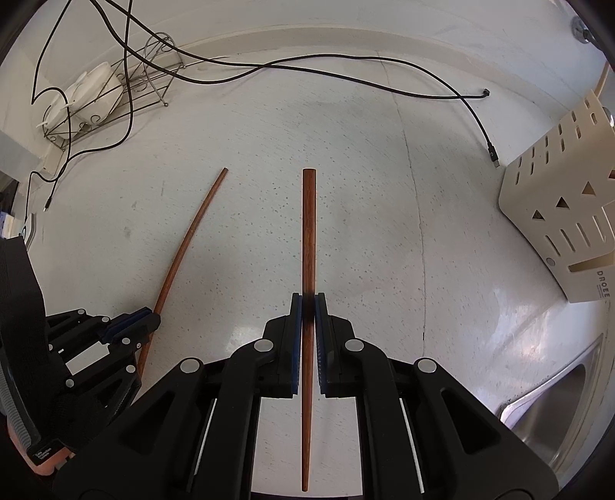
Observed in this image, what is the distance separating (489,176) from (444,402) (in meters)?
0.255

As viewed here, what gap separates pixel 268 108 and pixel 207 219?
0.450ft

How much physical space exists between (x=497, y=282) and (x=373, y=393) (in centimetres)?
20.8

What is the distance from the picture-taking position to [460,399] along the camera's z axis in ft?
0.157

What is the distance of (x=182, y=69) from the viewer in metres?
0.264

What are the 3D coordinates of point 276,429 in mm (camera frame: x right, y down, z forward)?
(-25, 163, 158)

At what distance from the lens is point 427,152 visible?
0.207 m

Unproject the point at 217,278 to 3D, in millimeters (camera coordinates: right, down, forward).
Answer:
(-75, 30, 190)

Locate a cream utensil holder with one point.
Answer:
[561,215]

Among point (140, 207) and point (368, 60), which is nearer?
point (140, 207)

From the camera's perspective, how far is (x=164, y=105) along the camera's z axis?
0.789ft

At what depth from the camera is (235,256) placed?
0.193m

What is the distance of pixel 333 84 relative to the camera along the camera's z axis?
23.3cm

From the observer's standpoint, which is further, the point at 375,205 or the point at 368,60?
the point at 368,60

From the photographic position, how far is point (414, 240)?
189 millimetres

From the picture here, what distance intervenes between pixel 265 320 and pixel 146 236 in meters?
0.149

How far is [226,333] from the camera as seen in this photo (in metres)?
0.180

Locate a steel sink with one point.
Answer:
[557,400]

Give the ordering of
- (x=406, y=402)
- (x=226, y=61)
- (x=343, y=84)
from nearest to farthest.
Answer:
(x=406, y=402) → (x=343, y=84) → (x=226, y=61)
